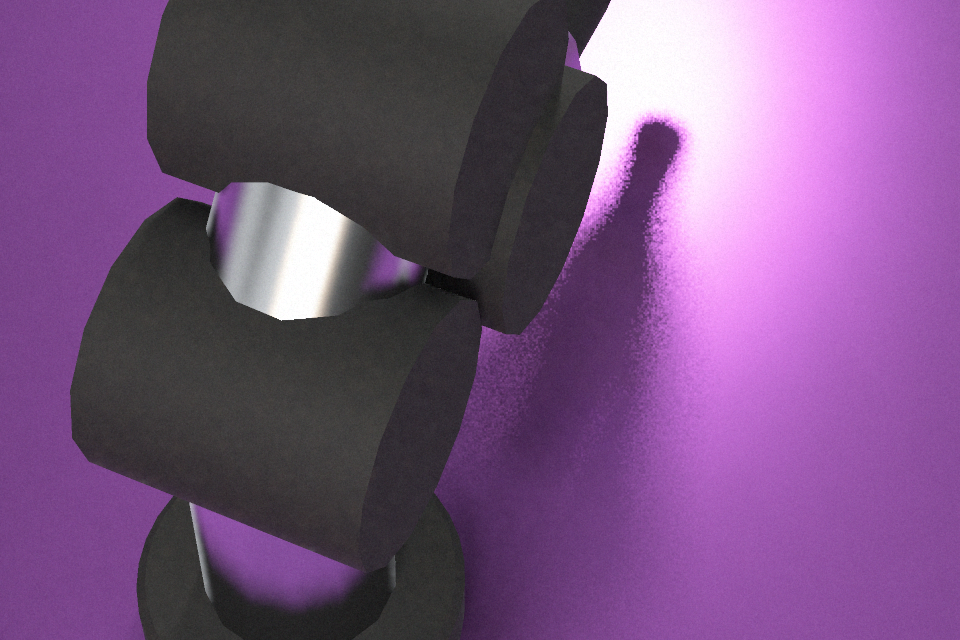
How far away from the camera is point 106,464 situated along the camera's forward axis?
0.72m

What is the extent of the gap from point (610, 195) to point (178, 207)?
34.0 cm

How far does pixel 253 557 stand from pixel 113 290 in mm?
124

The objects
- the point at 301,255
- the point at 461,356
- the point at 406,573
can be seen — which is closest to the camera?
the point at 301,255

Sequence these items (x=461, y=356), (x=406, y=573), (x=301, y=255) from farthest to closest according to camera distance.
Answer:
(x=406, y=573) > (x=461, y=356) > (x=301, y=255)

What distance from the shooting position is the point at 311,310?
2.228 ft

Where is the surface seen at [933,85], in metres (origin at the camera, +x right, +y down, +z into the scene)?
(0.242, -0.125, 1.061)

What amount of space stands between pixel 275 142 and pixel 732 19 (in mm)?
486

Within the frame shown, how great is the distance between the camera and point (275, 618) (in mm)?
787

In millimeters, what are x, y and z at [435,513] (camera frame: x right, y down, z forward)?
(-19, 83, 851)

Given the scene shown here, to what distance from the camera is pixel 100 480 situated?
0.90m

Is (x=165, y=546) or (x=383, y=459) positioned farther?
(x=165, y=546)

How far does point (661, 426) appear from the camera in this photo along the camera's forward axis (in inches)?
36.34

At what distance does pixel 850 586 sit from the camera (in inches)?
34.37

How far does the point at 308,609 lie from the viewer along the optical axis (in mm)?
781

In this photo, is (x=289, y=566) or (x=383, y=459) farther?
(x=289, y=566)

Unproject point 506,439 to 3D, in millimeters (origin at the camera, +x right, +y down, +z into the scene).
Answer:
(12, 55, 917)

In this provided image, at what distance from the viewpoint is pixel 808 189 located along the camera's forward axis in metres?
1.01

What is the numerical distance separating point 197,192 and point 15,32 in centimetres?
15.6

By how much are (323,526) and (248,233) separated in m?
0.10

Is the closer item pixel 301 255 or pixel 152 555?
pixel 301 255

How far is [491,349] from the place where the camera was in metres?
0.95

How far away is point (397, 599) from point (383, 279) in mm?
191
